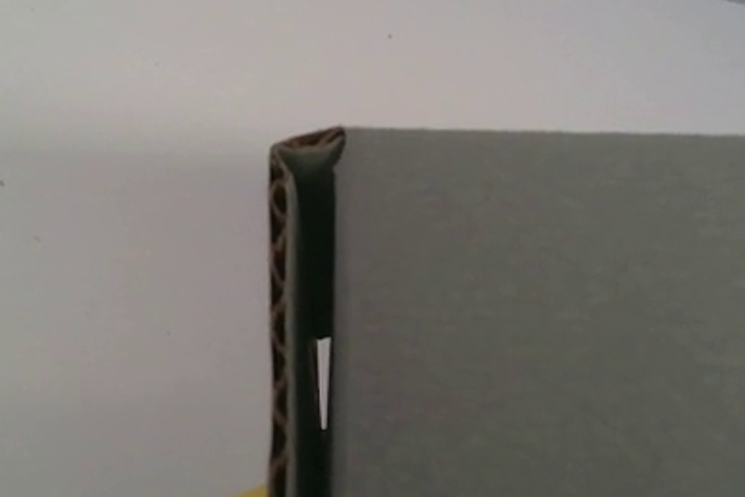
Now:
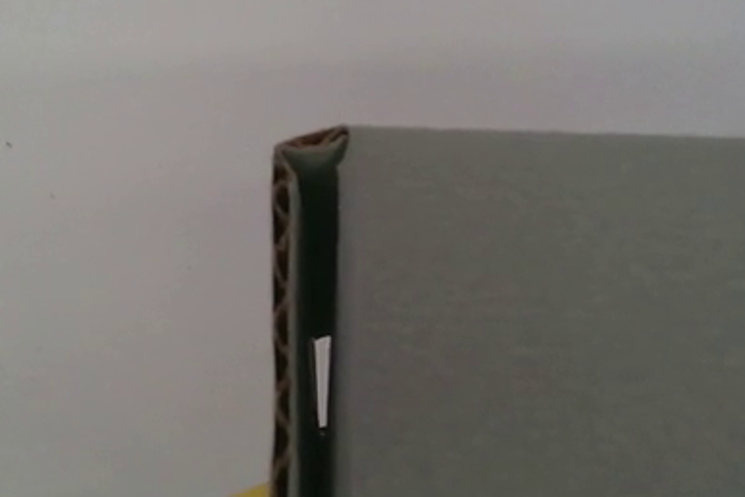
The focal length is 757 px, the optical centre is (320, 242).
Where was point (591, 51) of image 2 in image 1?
hidden
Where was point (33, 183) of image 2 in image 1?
[35, 246]
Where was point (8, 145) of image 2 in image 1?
[17, 205]
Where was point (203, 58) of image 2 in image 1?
[218, 158]
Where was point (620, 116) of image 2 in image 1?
hidden
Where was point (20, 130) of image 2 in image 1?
[31, 193]
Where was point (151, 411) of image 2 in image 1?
[120, 492]
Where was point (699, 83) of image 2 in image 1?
hidden
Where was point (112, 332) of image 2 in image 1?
[92, 404]
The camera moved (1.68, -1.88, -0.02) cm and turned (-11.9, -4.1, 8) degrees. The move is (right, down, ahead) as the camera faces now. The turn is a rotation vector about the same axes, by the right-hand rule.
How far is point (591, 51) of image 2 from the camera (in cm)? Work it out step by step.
In image 1: hidden, so can't triangulate
Depth by eye ≈ 31.7 cm
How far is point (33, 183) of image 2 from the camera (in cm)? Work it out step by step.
In image 1: (35, 246)
Lens distortion: small
With the camera's turn undone = (35, 246) rotated by (11.9, 4.1, -8) degrees = (84, 125)
Disparity in y = 125 - 183 = -58 px
Pixels from centre = 125 - 242 = -117 px
Depth = (focal length × move down - pixels from centre × move ahead) / disparity = (757 × (-1.88) - (-117) × (-0.02)) / (-58) = (-1423.16 - 2.34) / (-58) = -1425.5 / (-58) = 24.6 cm
